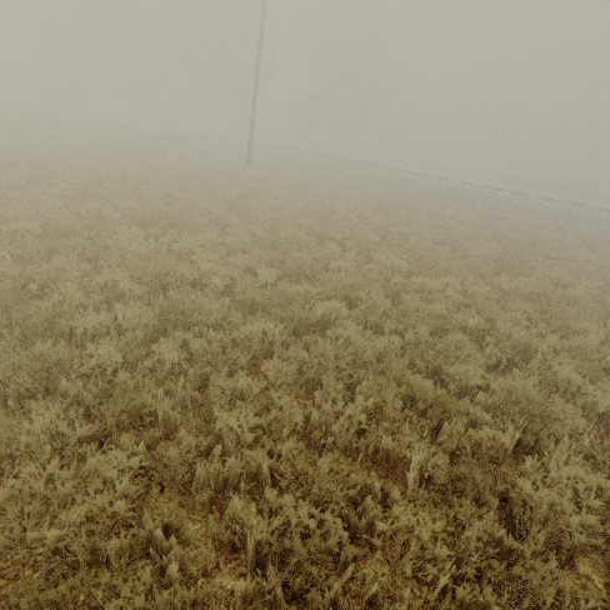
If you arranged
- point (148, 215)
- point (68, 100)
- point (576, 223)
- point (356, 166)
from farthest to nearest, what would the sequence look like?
point (68, 100) > point (356, 166) > point (576, 223) > point (148, 215)

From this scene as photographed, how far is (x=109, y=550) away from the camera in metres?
3.08

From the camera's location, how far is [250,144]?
23323 millimetres

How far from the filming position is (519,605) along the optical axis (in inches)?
127

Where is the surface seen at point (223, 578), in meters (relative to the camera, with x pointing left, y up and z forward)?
(0.62, -2.07, 3.26)

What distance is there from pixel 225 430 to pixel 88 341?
2727 mm

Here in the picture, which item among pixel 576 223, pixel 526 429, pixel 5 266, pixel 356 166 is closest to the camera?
pixel 526 429

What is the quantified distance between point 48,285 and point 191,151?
20.1 metres

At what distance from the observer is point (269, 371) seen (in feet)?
16.5

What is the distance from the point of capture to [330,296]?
26.1 ft

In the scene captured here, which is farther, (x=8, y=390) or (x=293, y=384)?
(x=293, y=384)

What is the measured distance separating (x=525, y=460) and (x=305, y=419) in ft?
8.03

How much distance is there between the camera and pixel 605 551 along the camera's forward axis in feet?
12.9

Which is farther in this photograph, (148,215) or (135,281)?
(148,215)

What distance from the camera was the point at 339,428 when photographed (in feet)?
14.1

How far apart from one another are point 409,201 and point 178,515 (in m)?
19.1

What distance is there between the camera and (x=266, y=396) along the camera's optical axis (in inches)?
207

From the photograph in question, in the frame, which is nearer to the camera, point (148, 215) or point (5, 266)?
point (5, 266)

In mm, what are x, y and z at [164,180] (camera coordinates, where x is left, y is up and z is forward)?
(5406, 4818, 15042)

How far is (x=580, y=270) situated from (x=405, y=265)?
7297mm

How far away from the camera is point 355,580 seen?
3.40 m

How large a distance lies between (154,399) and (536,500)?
3864mm
